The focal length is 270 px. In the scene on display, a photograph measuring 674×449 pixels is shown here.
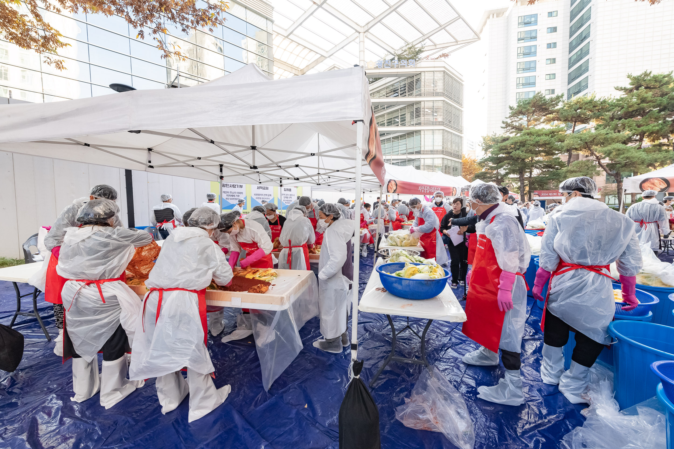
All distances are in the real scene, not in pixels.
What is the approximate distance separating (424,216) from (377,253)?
1571mm

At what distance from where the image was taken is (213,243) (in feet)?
7.89

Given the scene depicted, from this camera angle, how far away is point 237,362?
3.17 metres

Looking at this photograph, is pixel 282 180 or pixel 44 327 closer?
pixel 44 327

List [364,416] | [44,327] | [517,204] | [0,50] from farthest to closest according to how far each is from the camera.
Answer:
[517,204]
[0,50]
[44,327]
[364,416]

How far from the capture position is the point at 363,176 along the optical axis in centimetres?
661

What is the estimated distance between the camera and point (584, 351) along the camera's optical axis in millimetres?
2383

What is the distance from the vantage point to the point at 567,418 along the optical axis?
90.4 inches

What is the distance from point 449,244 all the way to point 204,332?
17.1 feet

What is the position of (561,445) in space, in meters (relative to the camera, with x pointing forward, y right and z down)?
(2.05, 1.69, 1.67)

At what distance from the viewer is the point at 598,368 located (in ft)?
8.49

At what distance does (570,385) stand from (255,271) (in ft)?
11.2

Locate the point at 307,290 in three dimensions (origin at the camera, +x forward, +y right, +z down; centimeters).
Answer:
(399, -43, 97)

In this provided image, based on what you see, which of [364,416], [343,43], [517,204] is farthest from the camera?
[343,43]

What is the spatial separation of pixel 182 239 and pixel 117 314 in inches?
38.6

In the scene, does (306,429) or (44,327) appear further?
(44,327)

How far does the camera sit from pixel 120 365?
260cm

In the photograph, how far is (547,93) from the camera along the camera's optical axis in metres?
35.2

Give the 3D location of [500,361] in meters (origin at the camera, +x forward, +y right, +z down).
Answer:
(3.16, 1.90, 1.59)

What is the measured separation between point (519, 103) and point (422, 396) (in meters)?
28.7

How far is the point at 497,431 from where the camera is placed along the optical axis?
86.8 inches

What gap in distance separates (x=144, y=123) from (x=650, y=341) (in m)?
4.35
